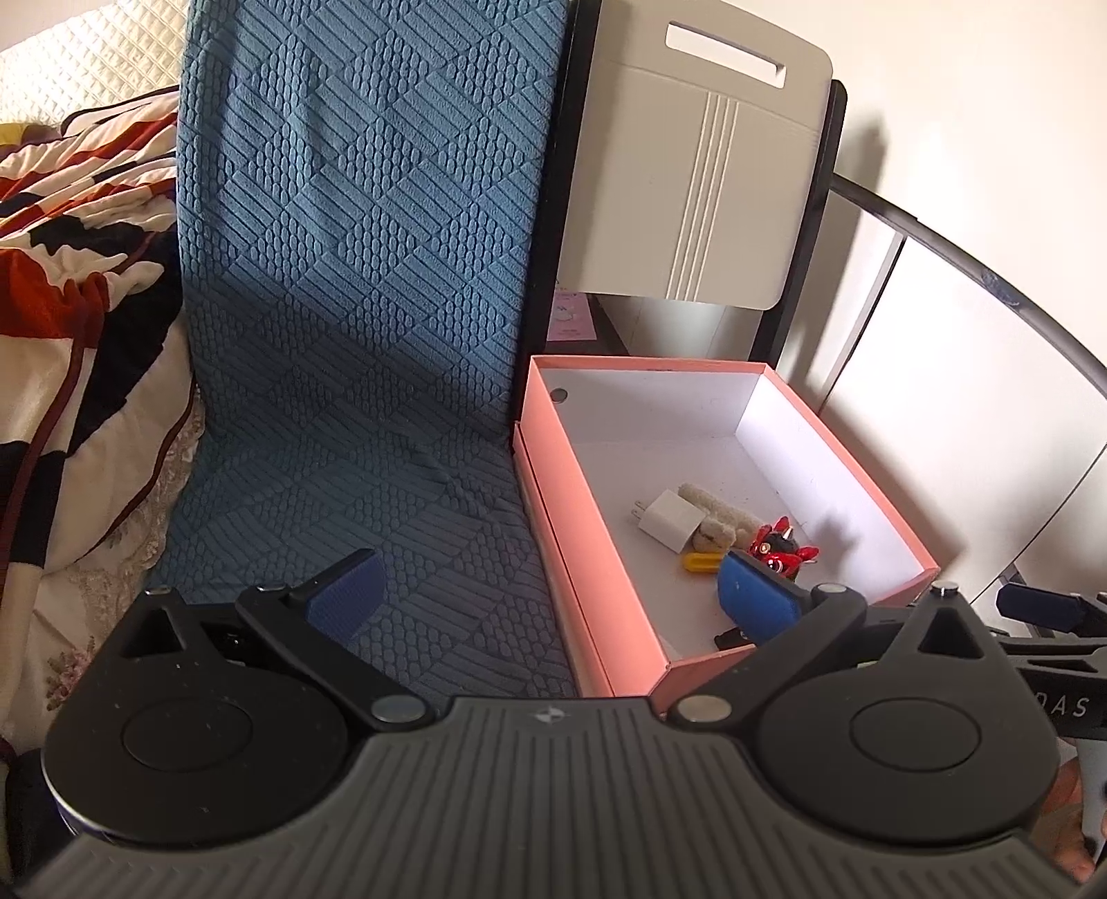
[request] If you read the photo like a line of Hebrew text, does the red toy come before or after the middle?
[reply] before
[request] Would you need to add to the black bar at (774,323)'s x-coordinate to reach the centre's x?
[reply] no
[request] Of right or left, which half of the picture contains the black bar?
[reply] right
